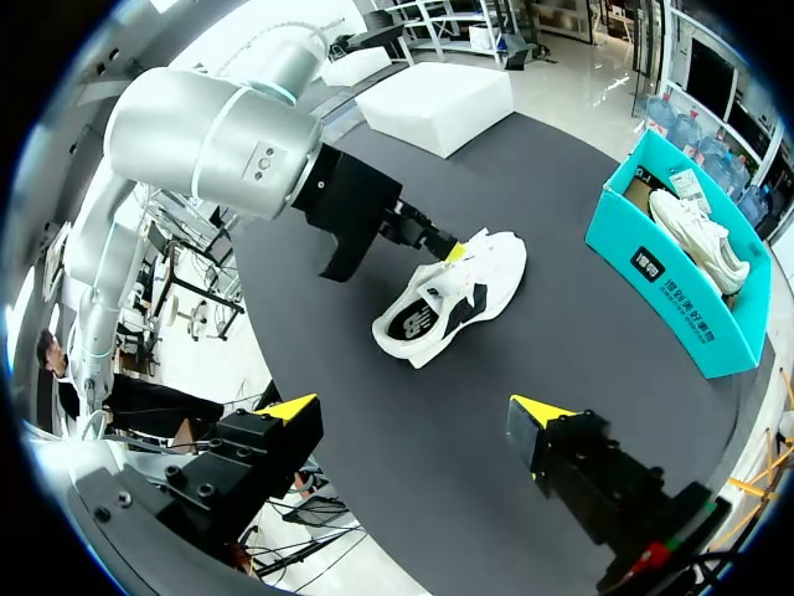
Which is closest to the camera between the white block at x=434, y=106 and the shoe at x=448, y=297?
shoe
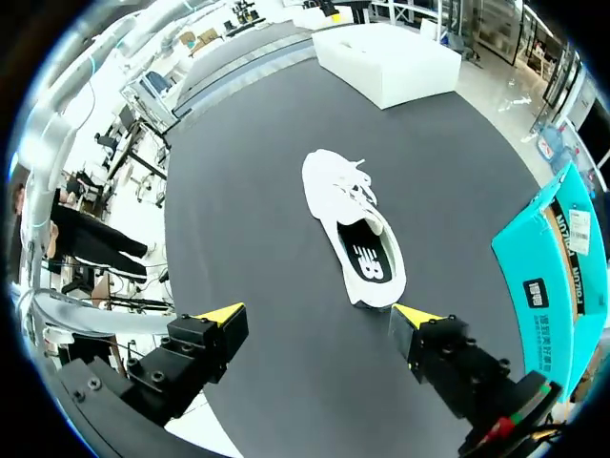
Which is closest to the camera between the white sneaker at x=341, y=200 and the white box at x=401, y=80?
white sneaker
